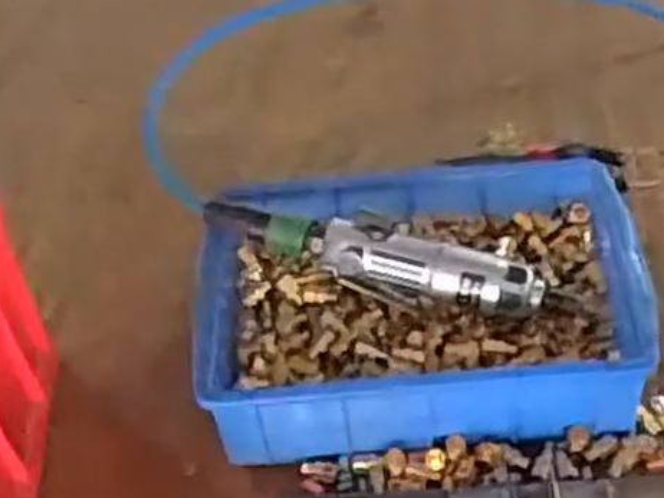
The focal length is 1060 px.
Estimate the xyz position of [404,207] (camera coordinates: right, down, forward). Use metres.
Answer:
(0.054, -0.031, 0.783)

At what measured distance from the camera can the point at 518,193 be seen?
77.0cm

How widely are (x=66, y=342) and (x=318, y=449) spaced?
265 mm

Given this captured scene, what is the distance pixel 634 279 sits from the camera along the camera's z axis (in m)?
0.680

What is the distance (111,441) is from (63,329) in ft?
0.498

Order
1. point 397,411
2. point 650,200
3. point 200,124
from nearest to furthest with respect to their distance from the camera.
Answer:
point 397,411
point 650,200
point 200,124

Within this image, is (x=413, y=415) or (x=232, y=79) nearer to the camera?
(x=413, y=415)

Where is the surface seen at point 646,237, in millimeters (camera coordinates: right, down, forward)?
(253, -10, 837)

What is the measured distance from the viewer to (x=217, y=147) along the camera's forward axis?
37.99 inches

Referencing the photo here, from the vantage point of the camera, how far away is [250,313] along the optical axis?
0.757 metres

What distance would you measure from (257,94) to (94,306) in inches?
10.37

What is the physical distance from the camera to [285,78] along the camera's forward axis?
1017mm

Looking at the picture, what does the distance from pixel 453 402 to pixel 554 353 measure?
0.094 m

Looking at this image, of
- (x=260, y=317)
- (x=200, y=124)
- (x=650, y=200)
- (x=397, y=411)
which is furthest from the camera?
(x=200, y=124)

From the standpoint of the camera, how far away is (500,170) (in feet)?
2.517

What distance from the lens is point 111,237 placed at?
2.928ft

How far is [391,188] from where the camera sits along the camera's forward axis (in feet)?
2.561

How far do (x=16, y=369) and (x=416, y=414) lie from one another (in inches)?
10.17

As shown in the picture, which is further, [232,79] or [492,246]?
[232,79]

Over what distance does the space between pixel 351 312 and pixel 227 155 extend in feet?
0.907

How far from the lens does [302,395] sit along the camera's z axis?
25.33 inches

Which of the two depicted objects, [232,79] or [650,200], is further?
[232,79]

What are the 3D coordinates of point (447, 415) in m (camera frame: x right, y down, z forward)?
(0.074, 0.106, 0.666)
